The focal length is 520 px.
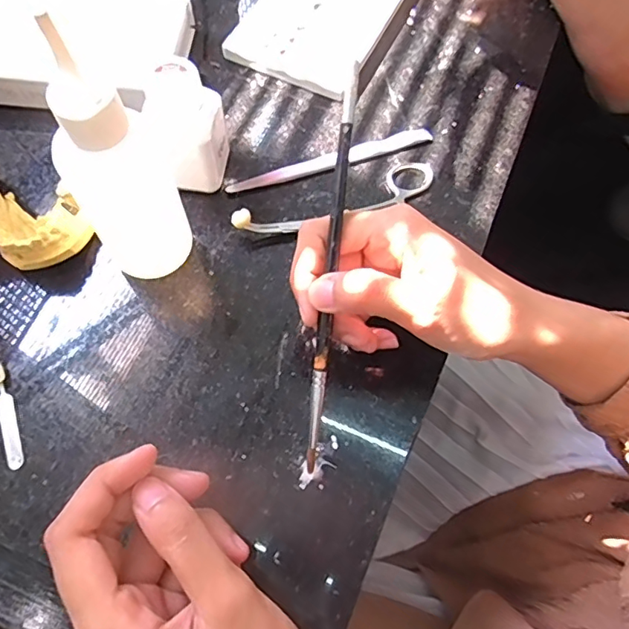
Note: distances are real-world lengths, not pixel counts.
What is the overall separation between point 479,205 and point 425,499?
29.3 centimetres

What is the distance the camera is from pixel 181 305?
296mm

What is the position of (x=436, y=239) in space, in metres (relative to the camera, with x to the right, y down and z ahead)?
(0.056, -0.034, 0.239)

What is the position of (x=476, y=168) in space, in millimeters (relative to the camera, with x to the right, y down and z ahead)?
(106, -96, 343)

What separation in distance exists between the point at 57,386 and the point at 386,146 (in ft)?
0.81

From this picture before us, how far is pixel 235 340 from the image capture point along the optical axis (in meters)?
0.29

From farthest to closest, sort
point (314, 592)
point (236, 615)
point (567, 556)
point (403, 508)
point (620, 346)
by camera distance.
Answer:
point (403, 508) → point (567, 556) → point (620, 346) → point (314, 592) → point (236, 615)

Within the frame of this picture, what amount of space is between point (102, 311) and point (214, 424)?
0.09 meters

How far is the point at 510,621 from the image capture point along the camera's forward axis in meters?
0.36

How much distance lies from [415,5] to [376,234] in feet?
0.90

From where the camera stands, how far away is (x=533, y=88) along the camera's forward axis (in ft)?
1.23

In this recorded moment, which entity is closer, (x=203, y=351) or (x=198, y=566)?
(x=198, y=566)

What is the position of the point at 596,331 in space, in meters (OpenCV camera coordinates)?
(0.143, 0.008, 0.265)

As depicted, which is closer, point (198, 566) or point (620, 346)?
point (198, 566)

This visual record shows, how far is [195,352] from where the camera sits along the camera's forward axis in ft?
0.93

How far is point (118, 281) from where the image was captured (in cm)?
29.9

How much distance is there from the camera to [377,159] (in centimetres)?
34.3

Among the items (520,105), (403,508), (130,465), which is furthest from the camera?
(403,508)

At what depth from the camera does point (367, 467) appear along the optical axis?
10.27 inches

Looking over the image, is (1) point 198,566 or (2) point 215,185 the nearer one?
(1) point 198,566

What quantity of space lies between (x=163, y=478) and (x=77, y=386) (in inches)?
3.65

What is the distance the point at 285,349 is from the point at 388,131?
0.567 ft

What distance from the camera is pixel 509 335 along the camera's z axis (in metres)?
0.24
